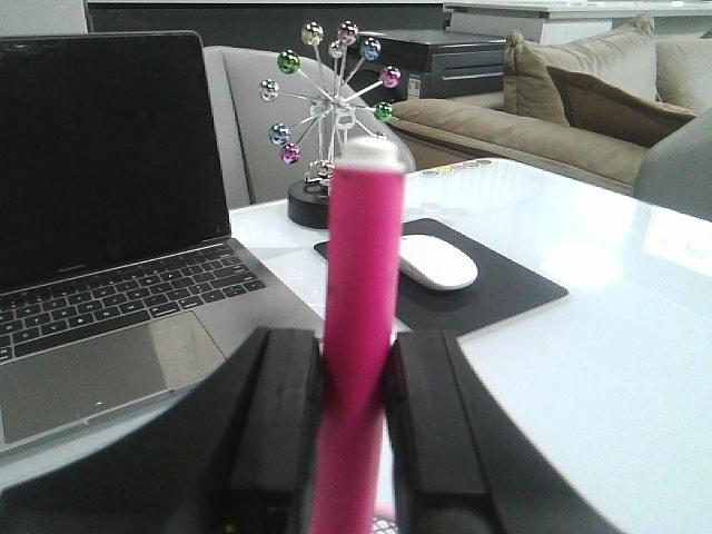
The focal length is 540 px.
distance the spot at pixel [134, 465] and the spot at pixel [276, 417]
Answer in inches. -> 0.9
Given the spot at pixel [616, 82] and the spot at pixel [437, 249], return the one farther from the camera. -> spot at pixel [616, 82]
Are the camera and the spot at pixel [134, 465] separated by more than 5 in? Answer yes or no. -> No.
Is the spot at pixel [299, 348] in excess of 6.2 in from the lens? Answer yes or no. -> No.
Work out how far the spot at pixel [186, 264] is from the camera's viewpoint. Answer in inches. -> 20.6
Is it the case that the spot at pixel [603, 275] lies farther from the camera than the spot at pixel [276, 417]? Answer yes or no. -> Yes.
